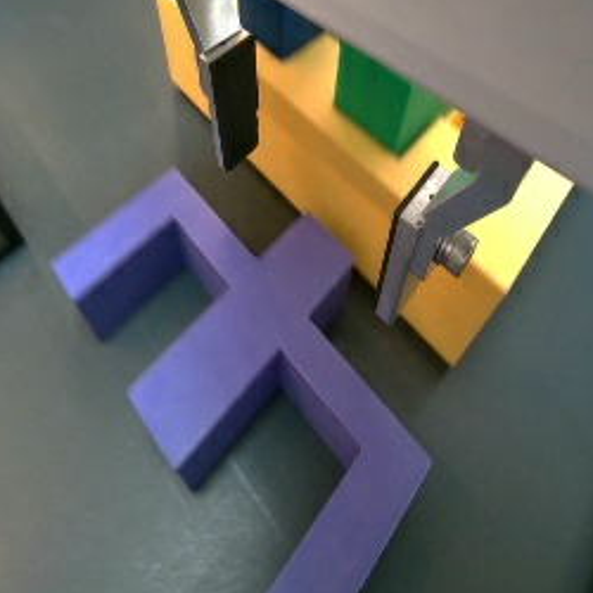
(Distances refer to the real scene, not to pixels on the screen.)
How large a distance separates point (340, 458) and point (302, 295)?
2.16 inches

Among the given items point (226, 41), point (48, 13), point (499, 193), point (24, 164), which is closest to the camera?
point (499, 193)

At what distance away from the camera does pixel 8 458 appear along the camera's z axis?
6.06 inches

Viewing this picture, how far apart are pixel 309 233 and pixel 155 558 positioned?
0.395ft

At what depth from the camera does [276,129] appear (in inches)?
7.66

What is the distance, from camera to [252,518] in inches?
5.92

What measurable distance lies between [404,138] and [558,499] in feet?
0.438

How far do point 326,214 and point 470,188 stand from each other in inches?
4.35

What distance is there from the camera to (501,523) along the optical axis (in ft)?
0.508

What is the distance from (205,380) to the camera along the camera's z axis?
142 mm

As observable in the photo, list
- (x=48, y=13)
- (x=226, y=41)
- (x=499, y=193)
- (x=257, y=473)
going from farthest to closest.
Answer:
(x=48, y=13) > (x=257, y=473) > (x=226, y=41) > (x=499, y=193)

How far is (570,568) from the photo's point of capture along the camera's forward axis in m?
0.150

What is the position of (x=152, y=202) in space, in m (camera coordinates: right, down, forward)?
(-0.070, -0.034, 0.177)

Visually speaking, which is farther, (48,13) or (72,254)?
(48,13)

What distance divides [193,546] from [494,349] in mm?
156

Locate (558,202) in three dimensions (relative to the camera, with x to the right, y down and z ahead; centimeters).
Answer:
(10.8, -2.9, 15.4)

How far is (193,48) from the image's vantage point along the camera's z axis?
8.60 inches

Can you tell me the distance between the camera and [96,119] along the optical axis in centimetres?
24.4

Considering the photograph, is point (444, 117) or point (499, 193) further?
point (444, 117)

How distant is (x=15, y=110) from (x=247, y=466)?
9.53 inches

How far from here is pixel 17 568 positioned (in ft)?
0.454

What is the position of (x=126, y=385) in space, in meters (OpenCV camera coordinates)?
(-0.079, 0.031, 0.170)

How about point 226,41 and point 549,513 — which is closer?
point 226,41
